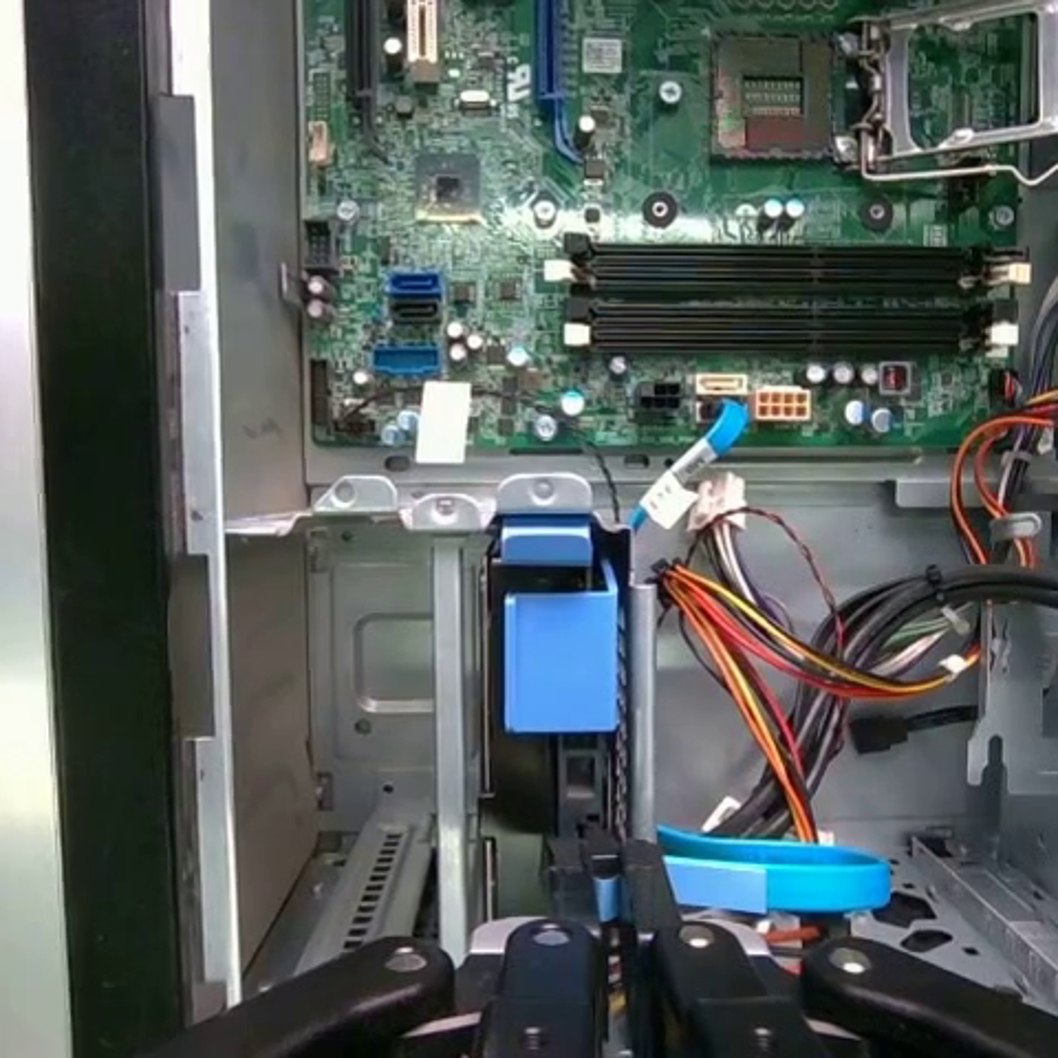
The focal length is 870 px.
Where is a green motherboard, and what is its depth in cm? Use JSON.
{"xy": [591, 210], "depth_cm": 29.6}
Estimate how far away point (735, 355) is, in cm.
29.9
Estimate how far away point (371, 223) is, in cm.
29.4
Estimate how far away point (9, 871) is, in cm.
32.3
